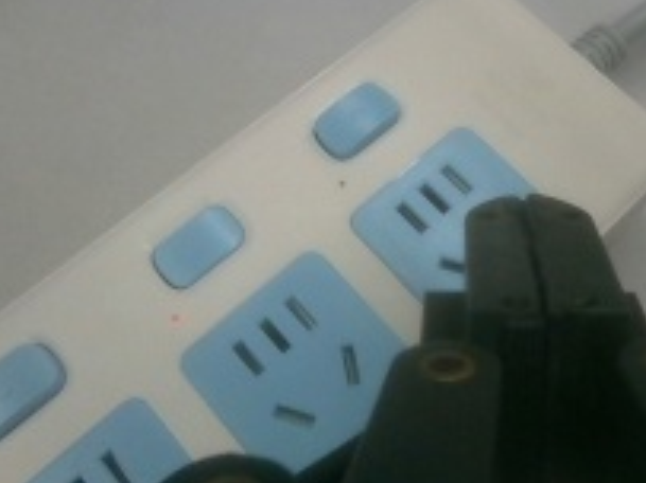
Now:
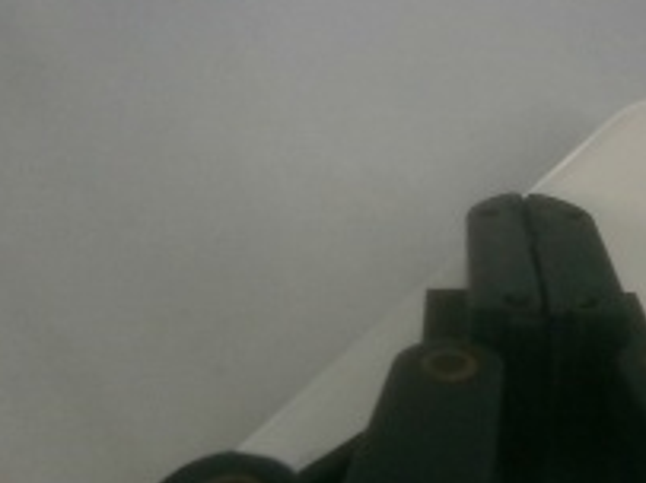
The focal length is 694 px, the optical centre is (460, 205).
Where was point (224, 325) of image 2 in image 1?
[146, 175]
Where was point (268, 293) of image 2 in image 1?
[184, 151]
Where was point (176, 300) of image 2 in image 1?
[109, 157]
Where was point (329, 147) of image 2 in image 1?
[239, 50]
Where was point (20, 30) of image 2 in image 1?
out of view
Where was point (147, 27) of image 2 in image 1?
out of view
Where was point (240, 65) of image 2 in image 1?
out of view
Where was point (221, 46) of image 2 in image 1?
out of view
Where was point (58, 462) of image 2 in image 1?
out of view
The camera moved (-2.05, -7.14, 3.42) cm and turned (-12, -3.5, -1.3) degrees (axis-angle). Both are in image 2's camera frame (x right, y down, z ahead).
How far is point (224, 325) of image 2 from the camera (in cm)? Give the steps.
Same point in image 1: (146, 175)
Lens distortion: small
Corrected for the turn = (146, 175) rotated by (12, 3.5, 1.3) degrees = (189, 22)
Disparity in y = 22 − 325 = -303 px
Pixels from centre = 22 − 205 = -183 px
Depth = (focal length × move down − pixels from centre × move ahead) / disparity = (694 × (-7.14) − (-183) × 3.42) / (-303) = (-4955.16 − (-625.86)) / (-303) = -4329.3 / (-303) = 14.3 cm
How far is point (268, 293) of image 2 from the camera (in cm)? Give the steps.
Same point in image 1: (184, 151)
Lens distortion: small
Corrected for the turn = (184, 151) rotated by (12, 3.5, 1.3) degrees = (225, -3)
Disparity in y = -3 − 293 = -296 px
Pixels from centre = -3 − 205 = -208 px
Depth = (focal length × move down − pixels from centre × move ahead) / disparity = (694 × (-7.14) − (-208) × 3.42) / (-296) = (-4955.16 − (-711.36)) / (-296) = -4243.8 / (-296) = 14.3 cm
